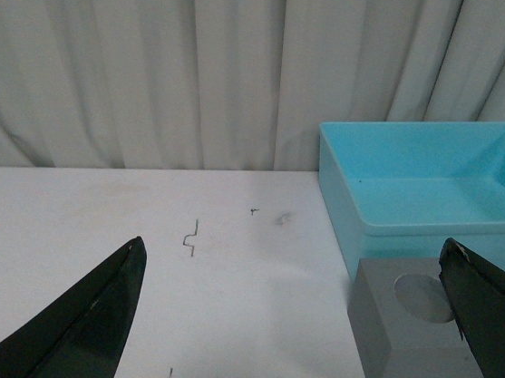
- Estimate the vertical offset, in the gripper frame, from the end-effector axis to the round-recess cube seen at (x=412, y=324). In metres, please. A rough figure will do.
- 0.17 m down
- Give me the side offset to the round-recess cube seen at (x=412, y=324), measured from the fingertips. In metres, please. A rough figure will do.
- 0.11 m right
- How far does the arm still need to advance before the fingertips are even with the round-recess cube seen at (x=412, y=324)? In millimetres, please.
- 100 mm
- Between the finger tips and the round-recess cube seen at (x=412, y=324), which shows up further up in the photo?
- the finger tips
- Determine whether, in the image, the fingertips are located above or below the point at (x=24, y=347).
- above
